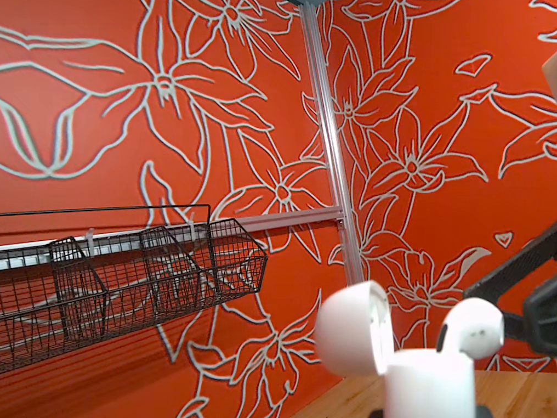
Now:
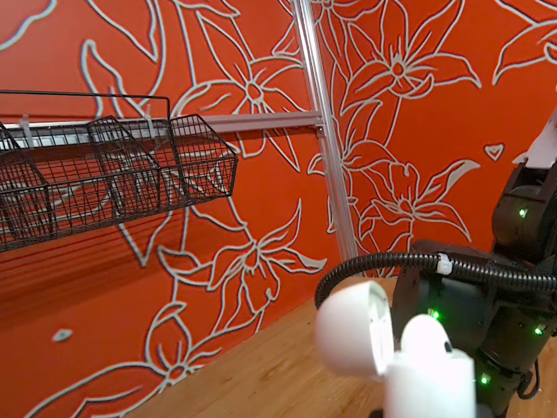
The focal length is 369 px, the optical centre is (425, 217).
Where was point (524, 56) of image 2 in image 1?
[525, 153]
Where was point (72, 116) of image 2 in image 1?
[128, 226]
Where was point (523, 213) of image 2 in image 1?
moved
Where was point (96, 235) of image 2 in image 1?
[136, 334]
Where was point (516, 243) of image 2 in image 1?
moved
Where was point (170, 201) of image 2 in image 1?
[204, 298]
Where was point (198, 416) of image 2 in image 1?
out of view
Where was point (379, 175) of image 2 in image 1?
[395, 264]
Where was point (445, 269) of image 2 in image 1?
moved
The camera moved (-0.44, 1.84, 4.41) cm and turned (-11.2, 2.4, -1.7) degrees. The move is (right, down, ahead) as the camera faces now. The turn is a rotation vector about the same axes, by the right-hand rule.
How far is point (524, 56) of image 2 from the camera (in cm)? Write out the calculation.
Same point in image 1: (525, 153)
Lens distortion: small, but non-square pixels can throw off triangulation
Depth: about 71.6 cm
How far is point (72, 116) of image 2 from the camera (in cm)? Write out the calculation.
Same point in image 1: (128, 226)
Lens distortion: small, but non-square pixels can throw off triangulation
Depth: about 53.0 cm
